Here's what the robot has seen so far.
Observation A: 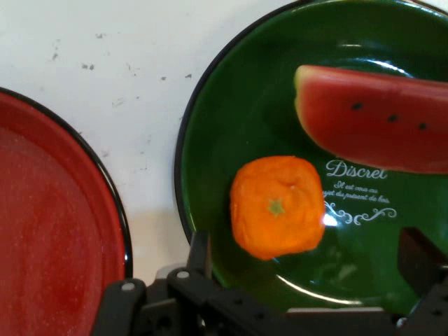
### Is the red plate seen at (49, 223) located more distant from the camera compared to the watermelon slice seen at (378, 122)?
yes

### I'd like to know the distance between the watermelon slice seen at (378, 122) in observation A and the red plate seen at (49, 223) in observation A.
about 22cm

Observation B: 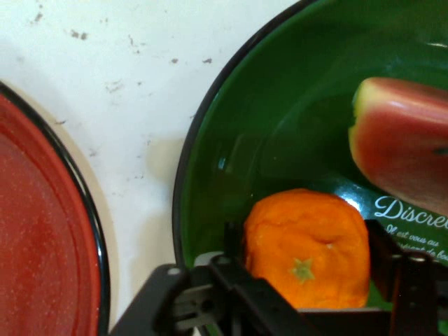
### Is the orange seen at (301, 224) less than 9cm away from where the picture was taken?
no

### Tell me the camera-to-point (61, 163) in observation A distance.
about 28cm

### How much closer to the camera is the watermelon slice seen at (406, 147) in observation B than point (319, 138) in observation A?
10cm

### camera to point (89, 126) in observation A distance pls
about 30cm

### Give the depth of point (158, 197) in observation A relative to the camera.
about 29cm

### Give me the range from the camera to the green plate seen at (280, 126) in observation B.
about 22cm

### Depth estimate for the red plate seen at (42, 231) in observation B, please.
about 23cm

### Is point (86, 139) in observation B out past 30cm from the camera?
no

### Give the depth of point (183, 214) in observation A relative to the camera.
about 26cm

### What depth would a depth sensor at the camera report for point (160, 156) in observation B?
about 23cm

